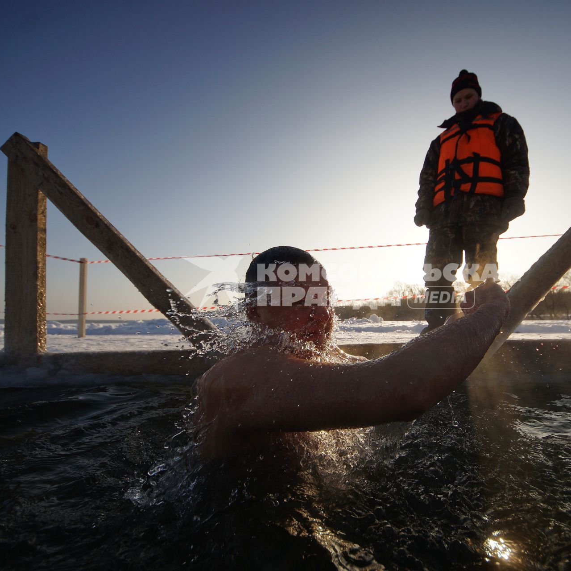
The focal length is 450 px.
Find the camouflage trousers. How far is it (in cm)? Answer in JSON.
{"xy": [452, 254], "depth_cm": 288.4}
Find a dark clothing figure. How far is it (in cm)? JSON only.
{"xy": [470, 208], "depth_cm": 273.7}
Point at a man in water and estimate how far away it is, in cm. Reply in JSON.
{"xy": [318, 379], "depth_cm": 117.4}
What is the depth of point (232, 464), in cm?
135.5
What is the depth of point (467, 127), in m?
2.837
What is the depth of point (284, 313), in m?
1.388
